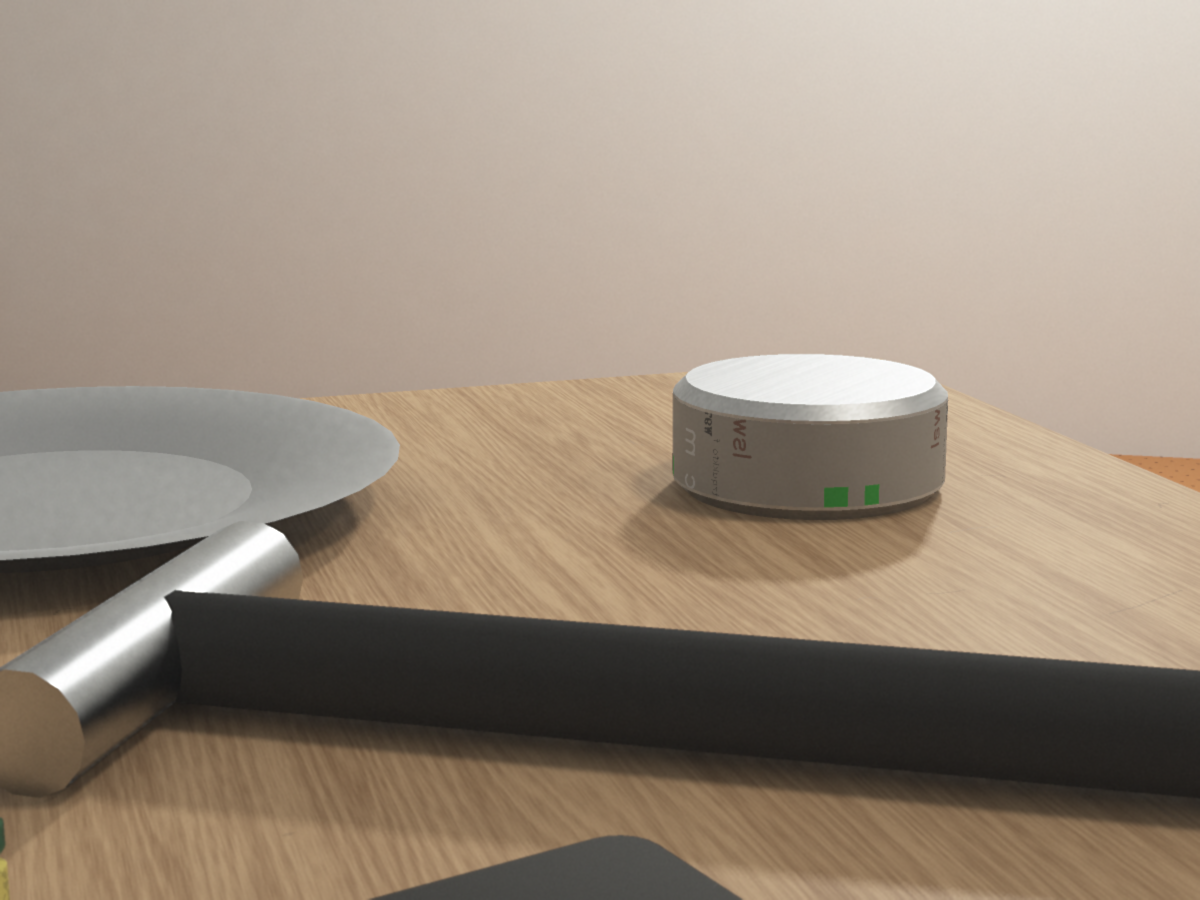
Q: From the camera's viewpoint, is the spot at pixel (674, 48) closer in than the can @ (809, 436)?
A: no
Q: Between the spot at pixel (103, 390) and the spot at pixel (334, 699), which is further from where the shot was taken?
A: That's the spot at pixel (103, 390).
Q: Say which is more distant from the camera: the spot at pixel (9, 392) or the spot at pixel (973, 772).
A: I'd go with the spot at pixel (9, 392).
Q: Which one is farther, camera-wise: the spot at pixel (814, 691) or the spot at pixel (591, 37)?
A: My answer is the spot at pixel (591, 37).
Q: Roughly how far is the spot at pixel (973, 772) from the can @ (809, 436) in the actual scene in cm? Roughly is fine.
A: That's roughly 20 cm.
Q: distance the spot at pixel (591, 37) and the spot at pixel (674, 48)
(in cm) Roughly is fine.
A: Roughly 15 cm.
